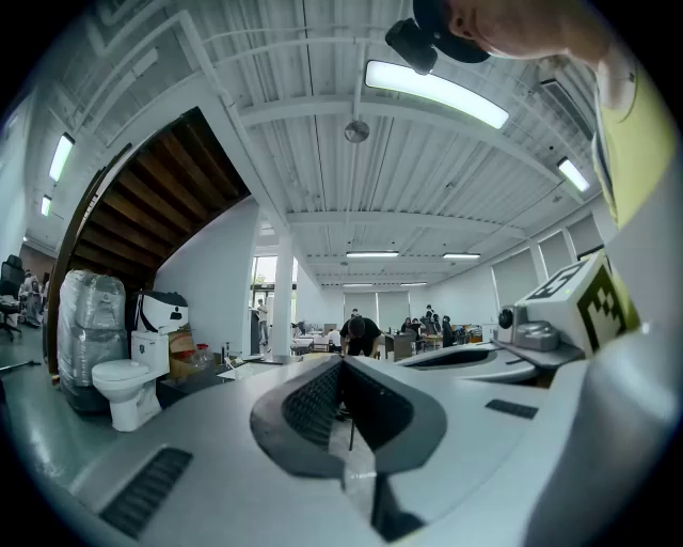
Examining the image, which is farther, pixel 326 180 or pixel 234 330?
pixel 326 180

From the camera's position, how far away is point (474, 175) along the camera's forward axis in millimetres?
1626

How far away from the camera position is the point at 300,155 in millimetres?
1557

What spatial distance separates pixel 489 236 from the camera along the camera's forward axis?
3005 mm

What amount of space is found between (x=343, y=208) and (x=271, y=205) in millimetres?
1117

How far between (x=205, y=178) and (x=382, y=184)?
2233mm

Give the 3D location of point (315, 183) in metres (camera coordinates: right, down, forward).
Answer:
(-0.337, -1.219, 1.985)

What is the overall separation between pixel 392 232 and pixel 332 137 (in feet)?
7.327

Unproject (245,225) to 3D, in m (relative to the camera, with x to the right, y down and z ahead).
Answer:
(-1.228, -0.628, 1.885)

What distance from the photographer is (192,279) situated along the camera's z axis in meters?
1.650

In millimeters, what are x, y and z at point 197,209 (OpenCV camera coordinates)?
(-1798, -813, 1570)

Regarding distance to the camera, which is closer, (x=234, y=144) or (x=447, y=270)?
(x=234, y=144)

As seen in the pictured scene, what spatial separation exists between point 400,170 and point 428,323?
172.82 inches

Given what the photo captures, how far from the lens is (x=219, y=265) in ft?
5.652

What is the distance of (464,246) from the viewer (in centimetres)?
364.4

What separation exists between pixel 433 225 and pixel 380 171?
146.3 cm

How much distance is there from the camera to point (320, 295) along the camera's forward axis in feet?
15.354

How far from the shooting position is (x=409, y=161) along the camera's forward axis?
5.304 ft

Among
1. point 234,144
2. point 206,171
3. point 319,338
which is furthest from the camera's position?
point 319,338

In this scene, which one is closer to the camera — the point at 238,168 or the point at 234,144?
the point at 234,144

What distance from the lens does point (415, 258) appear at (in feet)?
13.877

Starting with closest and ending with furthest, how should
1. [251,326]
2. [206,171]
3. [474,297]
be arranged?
1. [206,171]
2. [251,326]
3. [474,297]

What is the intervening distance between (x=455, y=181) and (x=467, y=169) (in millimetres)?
251
